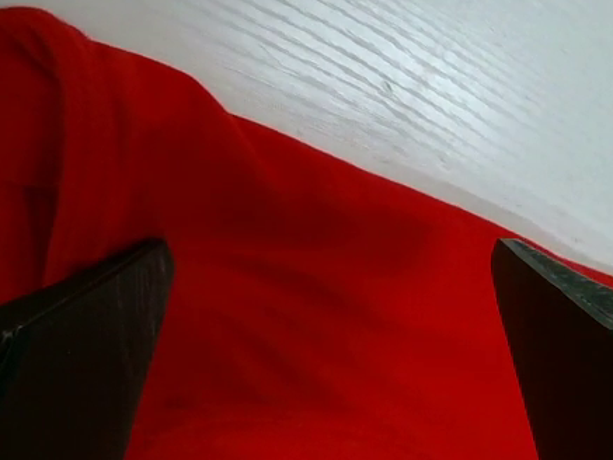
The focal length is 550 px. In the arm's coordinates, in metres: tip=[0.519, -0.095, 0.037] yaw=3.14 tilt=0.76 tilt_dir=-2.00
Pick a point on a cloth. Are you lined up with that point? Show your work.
Cloth: pixel (331, 377)
Going straight down, the gripper lands at: (316, 240)
Gap right in the image ≈ 0.005 m
Gap up in the image ≈ -0.046 m
Image right, in the arm's axes = (cos(yaw), sin(yaw)) = (cos(3.14), sin(3.14)) = (-1.000, 0.002)
Image up, in the arm's axes = (-sin(yaw), cos(yaw)) = (-0.002, -1.000)
Move = gap right × image right + gap up × image up = 0.005 × (-1.000, 0.002) + (-0.046) × (-0.002, -1.000) = (-0.005, 0.046) m
New position = tip + move = (0.519, -0.095) + (-0.005, 0.046) = (0.514, -0.049) m
Length of the move = √((-0.005)² + 0.046²) = 0.046 m
Lined up (within 0.02 m)? 0.046 ≥ 0.02, so no
